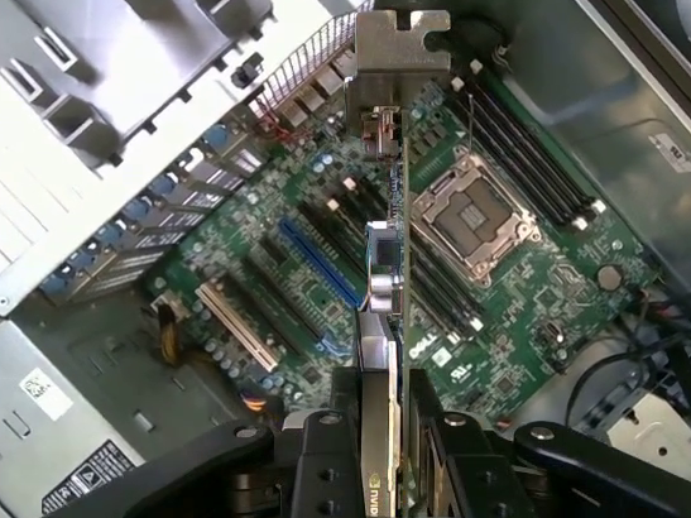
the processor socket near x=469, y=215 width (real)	7.1 centimetres
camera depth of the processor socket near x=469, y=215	40.1 centimetres
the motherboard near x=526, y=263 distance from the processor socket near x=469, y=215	6.1 centimetres
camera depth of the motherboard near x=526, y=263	40.5 centimetres
